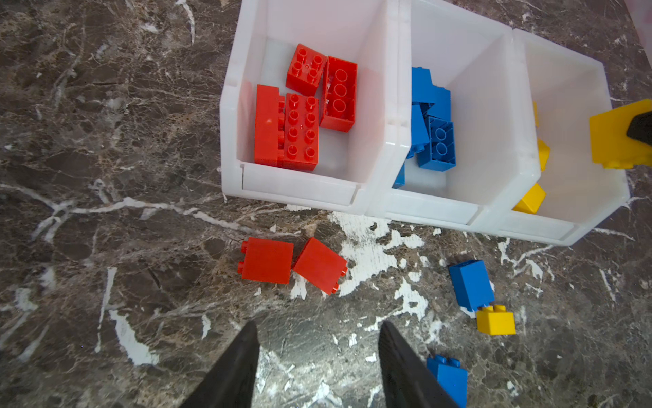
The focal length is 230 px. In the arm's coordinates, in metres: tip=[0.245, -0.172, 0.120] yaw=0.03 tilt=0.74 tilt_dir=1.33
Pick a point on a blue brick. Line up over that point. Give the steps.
Blue brick: pixel (474, 293)
Spot straight below the gripper: (284, 298)
Offset right in the picture ≈ 0.185 m
Offset up in the picture ≈ -0.002 m
Picture right, in the arm's axes = (cos(yaw), sin(yaw)) = (cos(0.03), sin(0.03)) = (1.000, 0.030)
Picture up, in the arm's axes = (-sin(yaw), cos(yaw)) = (-0.030, 1.000)
Move = offset right × picture right + offset up × picture up = 0.185 × (1.000, 0.030) + (-0.002) × (-0.030, 1.000) = (0.185, 0.004) m
New position = tip + move = (0.245, -0.172) + (0.185, 0.004) = (0.430, -0.168) m
Length of the move = √(0.185² + 0.004²) = 0.185 m
Lined up before the move (within 0.02 m)? 0.185 ≥ 0.02, so no
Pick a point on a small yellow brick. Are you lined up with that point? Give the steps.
Small yellow brick: pixel (494, 319)
Spot straight below the gripper: (284, 298)
Offset right in the picture ≈ 0.206 m
Offset up in the picture ≈ -0.024 m
Picture right, in the arm's axes = (cos(yaw), sin(yaw)) = (cos(0.03), sin(0.03)) = (1.000, 0.030)
Picture up, in the arm's axes = (-sin(yaw), cos(yaw)) = (-0.030, 1.000)
Move = offset right × picture right + offset up × picture up = 0.206 × (1.000, 0.030) + (-0.024) × (-0.030, 1.000) = (0.207, -0.018) m
New position = tip + move = (0.245, -0.172) + (0.207, -0.018) = (0.452, -0.190) m
Length of the move = √(0.207² + (-0.018)²) = 0.208 m
Lined up (within 0.02 m)? 0.208 ≥ 0.02, so no
